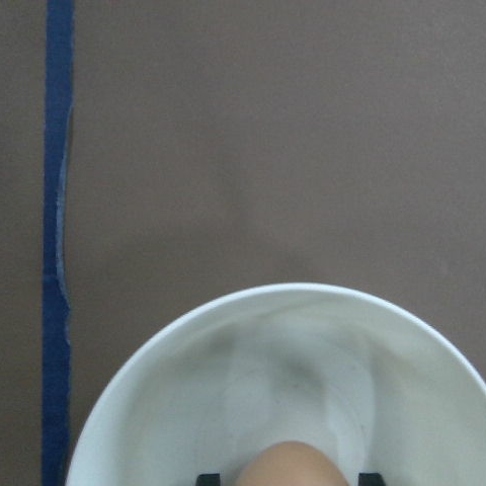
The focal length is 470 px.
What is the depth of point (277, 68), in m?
0.175
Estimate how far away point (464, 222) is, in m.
0.177
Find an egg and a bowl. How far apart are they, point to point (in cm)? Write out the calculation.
Egg: at (296, 465), depth ≈ 15.7 cm
Bowl: at (185, 405), depth ≈ 16.0 cm
Offset in the image plane ≈ 4.2 cm
Depth offset = 16.0 − 15.7 = 0.3 cm
Straight-line distance = √(offset in the image plane² + depth offset²) = √(4.2² + 0.3²) = 4.2 cm
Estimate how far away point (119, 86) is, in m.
0.172
